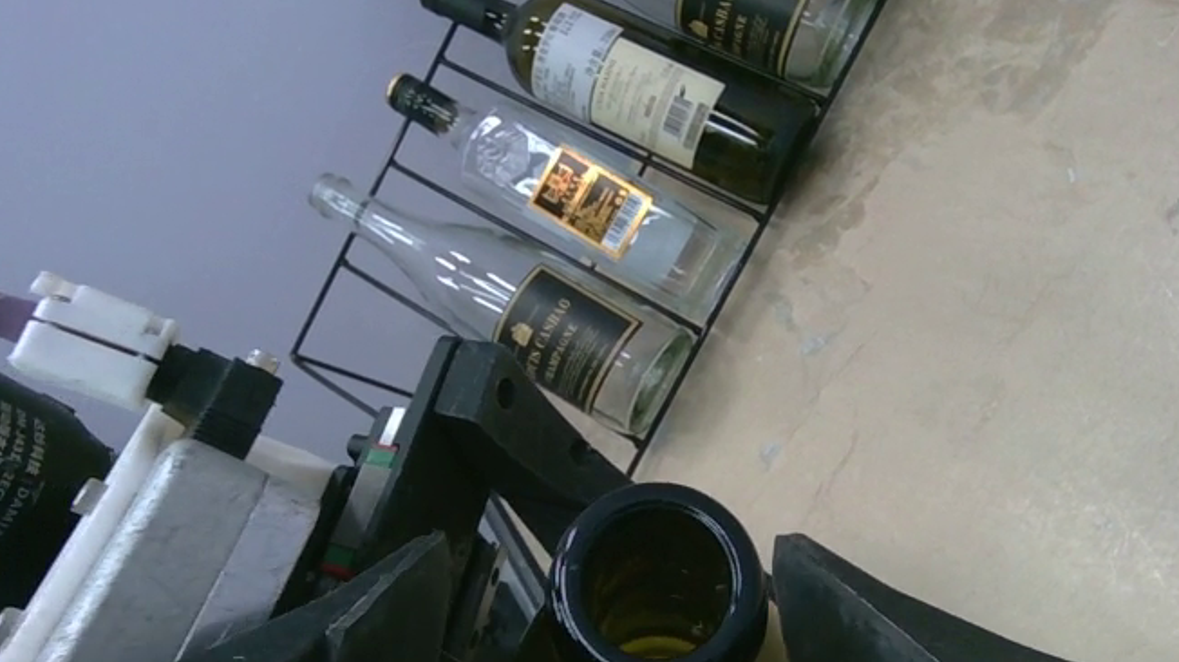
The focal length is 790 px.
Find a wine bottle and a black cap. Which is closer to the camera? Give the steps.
Wine bottle: pixel (612, 76), depth ≈ 50.0 cm
Black cap: pixel (458, 0), depth ≈ 55.2 cm
Comparison: 50.0 < 55.2
Answer: wine bottle
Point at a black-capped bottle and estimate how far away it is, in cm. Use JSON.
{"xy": [664, 579], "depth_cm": 12.8}
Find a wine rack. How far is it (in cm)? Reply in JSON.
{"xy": [335, 375], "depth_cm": 73.3}
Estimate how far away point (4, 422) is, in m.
0.164
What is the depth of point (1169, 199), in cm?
33.2
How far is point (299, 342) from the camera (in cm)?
64.3
